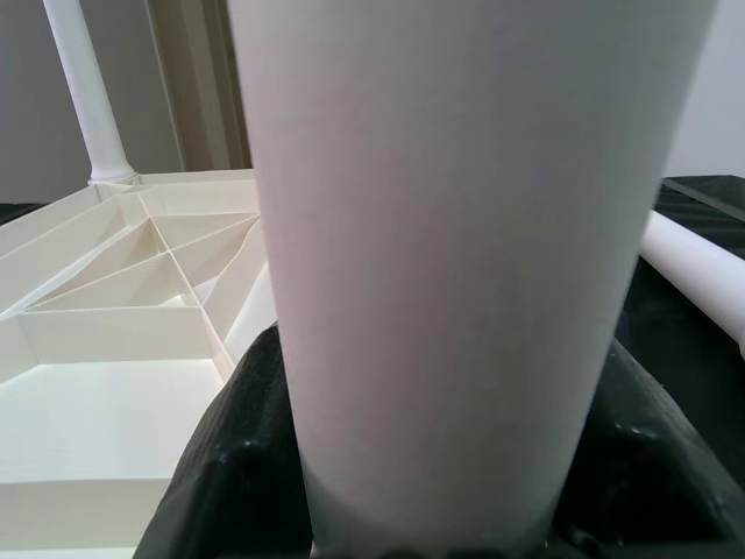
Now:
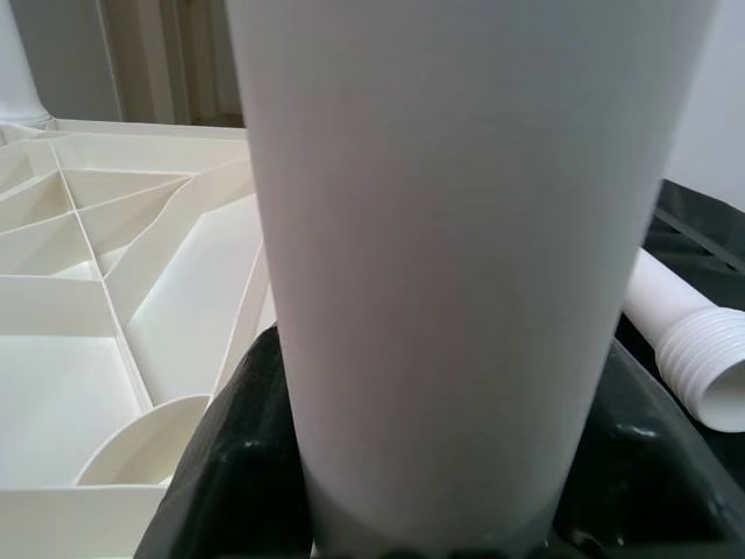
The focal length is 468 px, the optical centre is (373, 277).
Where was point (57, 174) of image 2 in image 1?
[149, 221]
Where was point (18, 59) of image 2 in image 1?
[110, 127]
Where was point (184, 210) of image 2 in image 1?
[260, 242]
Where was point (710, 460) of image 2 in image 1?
on the gripper
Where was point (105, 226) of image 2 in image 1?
[194, 262]
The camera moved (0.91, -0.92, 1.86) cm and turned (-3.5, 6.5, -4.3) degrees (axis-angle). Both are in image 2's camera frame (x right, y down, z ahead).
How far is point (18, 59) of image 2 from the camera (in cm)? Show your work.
In image 1: (110, 127)
Lens distortion: small
With the camera's turn undone = (110, 127) rotated by (3.5, -6.5, 4.3) degrees = (42, 59)
Shift in x = 42 − 18 = 24 px
Pixels from centre = 42 − 373 = -331 px
Depth = (focal length × move right − pixels from centre × move ahead) / shift = (468 × 0.91 − (-331) × 1.86) / 24 = (425.88 − (-615.66)) / 24 = 1041.54 / 24 = 43.4 cm
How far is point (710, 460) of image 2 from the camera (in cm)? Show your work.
In image 1: it moves with the camera, so can't triangulate
Depth by eye ≈ 5.8 cm
